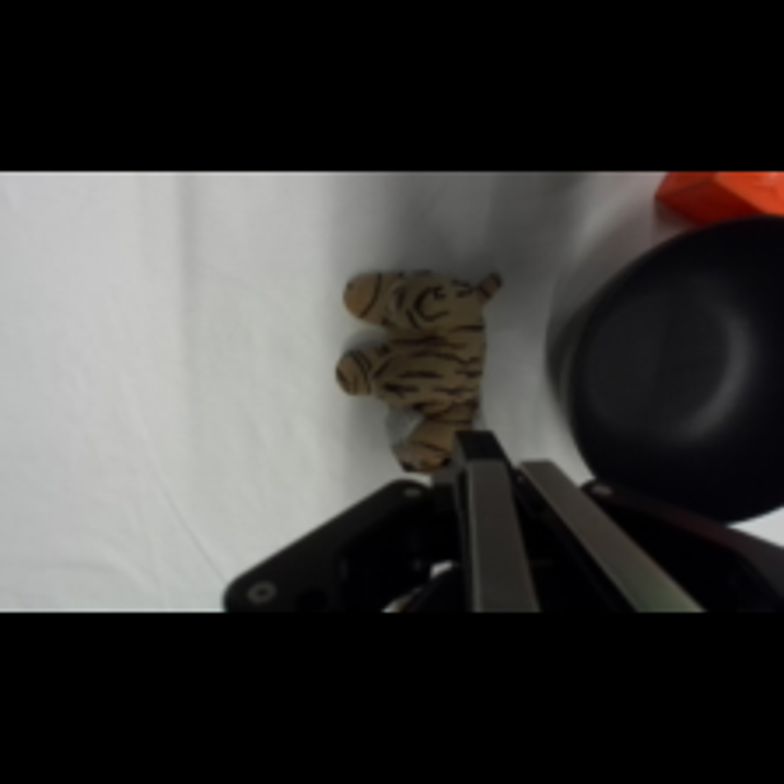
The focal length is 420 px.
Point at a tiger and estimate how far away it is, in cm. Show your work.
Location: (432, 358)
Edges: (341, 365), (481, 377)
Size in the image = √((481 − 341)² + (377 − 365)²) = 141 px
Actual size ≈ 8.7 cm
Distance from the camera = focal length × actual size / size in the image = 420 × 8.7 / 141 = 25.9 cm
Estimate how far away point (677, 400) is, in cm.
30.8
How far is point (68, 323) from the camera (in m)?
0.289
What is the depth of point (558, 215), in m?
0.278
